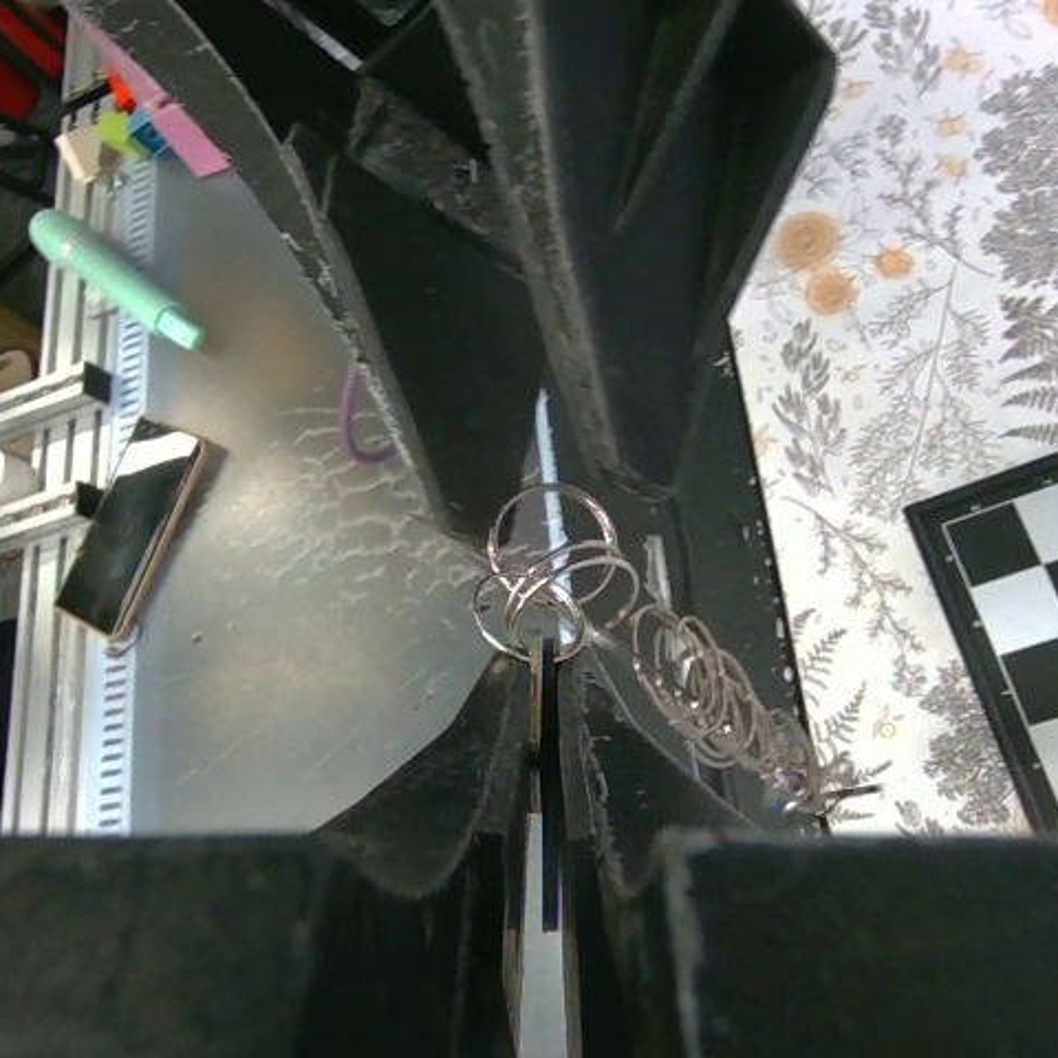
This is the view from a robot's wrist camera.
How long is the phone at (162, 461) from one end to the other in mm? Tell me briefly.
Tip to tip, the phone at (162, 461) measures about 161mm.
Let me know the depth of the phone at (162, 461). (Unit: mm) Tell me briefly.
The phone at (162, 461) is at a depth of 723mm.
